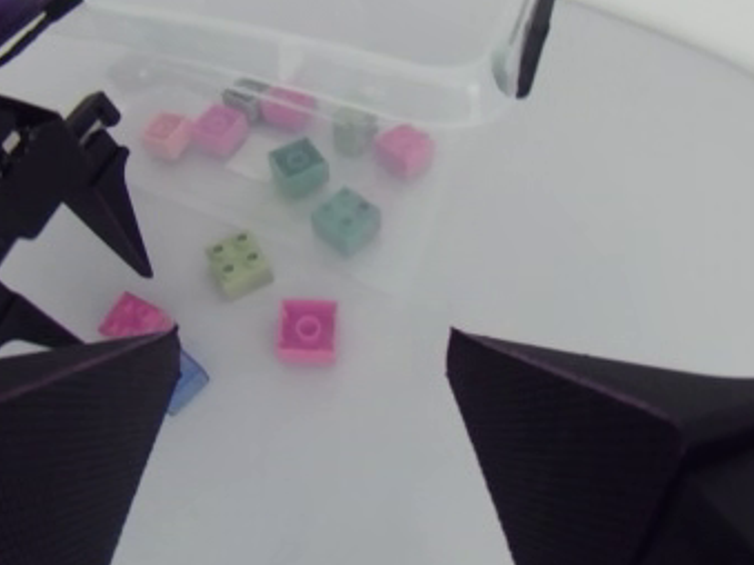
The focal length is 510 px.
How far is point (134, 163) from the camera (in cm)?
38.6
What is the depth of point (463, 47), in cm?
31.2
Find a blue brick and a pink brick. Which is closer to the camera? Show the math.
Blue brick: at (348, 216), depth ≈ 30.8 cm
Pink brick: at (308, 314), depth ≈ 27.9 cm
Compare the depths: 27.9 < 30.8
Answer: pink brick
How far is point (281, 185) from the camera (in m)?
0.351
